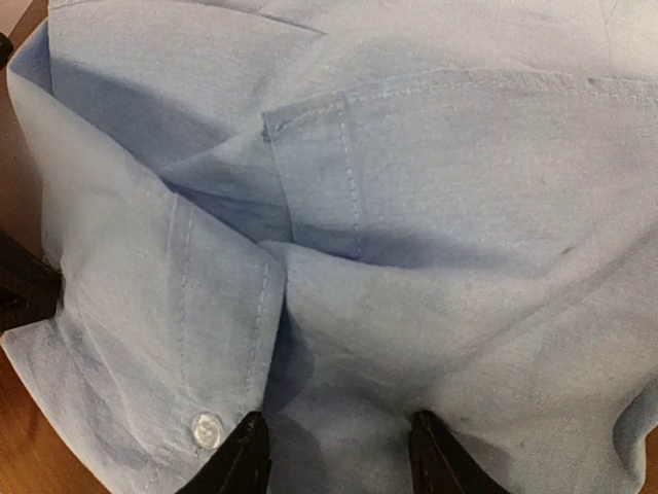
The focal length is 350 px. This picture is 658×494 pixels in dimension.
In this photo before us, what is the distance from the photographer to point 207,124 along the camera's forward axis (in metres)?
0.115

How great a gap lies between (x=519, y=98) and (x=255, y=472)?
129 millimetres

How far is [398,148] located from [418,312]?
4.5cm

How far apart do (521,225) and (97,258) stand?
6.19 inches

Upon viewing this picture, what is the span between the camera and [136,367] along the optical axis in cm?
11.3

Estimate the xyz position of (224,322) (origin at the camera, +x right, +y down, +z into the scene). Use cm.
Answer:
(-3.5, 2.4, 10.5)

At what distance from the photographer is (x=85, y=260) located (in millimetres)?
127

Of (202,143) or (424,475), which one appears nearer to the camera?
(424,475)

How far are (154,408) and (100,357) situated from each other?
0.037 meters

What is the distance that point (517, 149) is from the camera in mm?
87

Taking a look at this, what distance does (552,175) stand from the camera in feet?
0.277

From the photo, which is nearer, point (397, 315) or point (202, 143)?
point (397, 315)

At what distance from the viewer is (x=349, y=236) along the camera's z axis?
0.099m

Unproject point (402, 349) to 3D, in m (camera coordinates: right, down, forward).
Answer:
(0.018, 0.028, 0.090)

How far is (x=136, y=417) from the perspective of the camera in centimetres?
11.0

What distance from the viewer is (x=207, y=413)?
0.102 m
